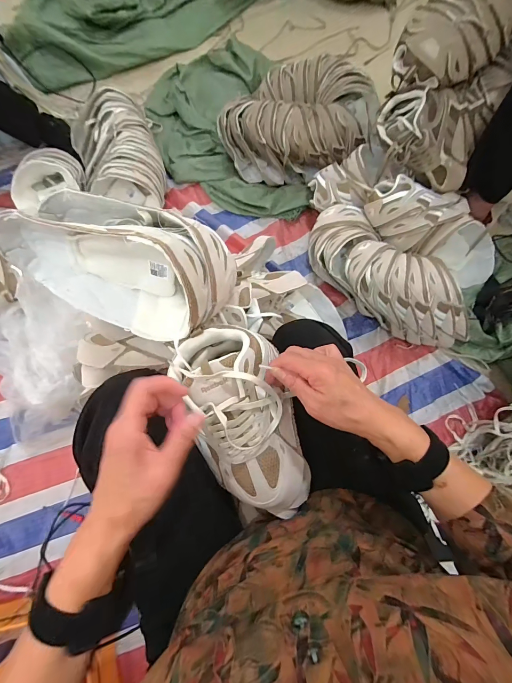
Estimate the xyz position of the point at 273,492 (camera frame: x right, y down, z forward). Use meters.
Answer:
(0.022, 0.183, 0.372)

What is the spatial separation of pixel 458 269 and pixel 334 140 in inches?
19.92

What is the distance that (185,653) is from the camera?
21.6 cm

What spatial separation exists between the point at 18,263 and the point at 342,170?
78.5cm

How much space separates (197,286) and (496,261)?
3.061 ft

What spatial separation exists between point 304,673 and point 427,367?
2.569ft

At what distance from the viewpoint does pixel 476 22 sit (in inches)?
22.57

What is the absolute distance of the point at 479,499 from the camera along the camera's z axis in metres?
0.284

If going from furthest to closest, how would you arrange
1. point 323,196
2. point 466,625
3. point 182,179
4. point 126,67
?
point 126,67 > point 182,179 > point 323,196 > point 466,625

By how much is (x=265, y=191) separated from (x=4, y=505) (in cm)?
108.7

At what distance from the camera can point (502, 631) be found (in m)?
0.180

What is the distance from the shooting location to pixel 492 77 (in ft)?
2.208

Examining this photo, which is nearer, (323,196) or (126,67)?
(323,196)

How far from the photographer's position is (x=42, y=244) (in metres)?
0.381

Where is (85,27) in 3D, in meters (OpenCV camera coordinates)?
(-0.639, -1.174, 1.152)

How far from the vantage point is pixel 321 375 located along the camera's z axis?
0.321 metres

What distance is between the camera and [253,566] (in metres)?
0.303

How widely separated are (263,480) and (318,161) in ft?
2.894

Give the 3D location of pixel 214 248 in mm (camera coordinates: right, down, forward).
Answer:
(-49, -108, 359)

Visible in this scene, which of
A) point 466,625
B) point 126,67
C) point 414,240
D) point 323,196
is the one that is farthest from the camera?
point 126,67

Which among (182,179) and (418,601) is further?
(182,179)

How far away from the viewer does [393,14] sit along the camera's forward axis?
4.155 feet

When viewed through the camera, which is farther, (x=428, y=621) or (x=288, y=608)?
(x=288, y=608)
